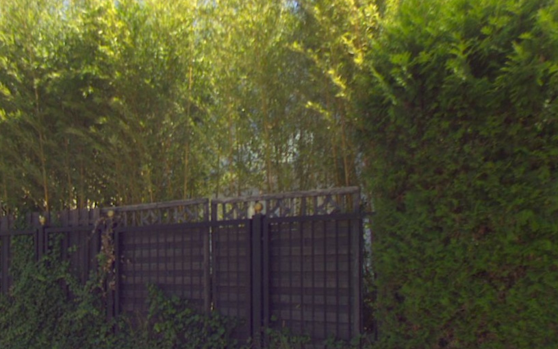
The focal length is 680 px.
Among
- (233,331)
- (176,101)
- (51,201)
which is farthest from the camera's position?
(51,201)

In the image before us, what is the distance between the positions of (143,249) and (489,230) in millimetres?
4064

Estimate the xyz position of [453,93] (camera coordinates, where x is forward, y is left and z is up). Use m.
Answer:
(6.18, -1.38, 0.63)

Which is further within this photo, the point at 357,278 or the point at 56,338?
the point at 56,338

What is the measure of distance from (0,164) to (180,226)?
331 cm

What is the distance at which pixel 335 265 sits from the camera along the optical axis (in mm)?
6970

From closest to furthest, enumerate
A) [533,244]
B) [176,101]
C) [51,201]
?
1. [533,244]
2. [176,101]
3. [51,201]

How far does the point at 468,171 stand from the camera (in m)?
6.22

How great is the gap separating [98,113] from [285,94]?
2.79m

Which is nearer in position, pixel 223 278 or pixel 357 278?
pixel 357 278

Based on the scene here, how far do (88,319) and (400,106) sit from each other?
15.3 feet

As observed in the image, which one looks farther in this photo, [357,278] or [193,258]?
[193,258]

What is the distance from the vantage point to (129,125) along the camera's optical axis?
8.36 m

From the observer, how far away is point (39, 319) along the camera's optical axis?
8782 millimetres

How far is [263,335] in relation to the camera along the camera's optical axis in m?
7.25

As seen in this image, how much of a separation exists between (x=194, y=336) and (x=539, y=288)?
3.56 meters

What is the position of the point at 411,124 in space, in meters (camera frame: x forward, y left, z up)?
(6.39, -1.09, 0.41)

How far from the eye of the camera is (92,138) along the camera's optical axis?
28.4 ft

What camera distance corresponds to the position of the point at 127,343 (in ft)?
26.7

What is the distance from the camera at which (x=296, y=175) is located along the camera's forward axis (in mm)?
8958

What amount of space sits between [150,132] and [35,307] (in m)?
2.88

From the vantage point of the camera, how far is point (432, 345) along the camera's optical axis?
20.2ft

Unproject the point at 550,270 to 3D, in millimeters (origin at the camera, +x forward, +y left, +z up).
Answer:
(5806, -2034, -739)
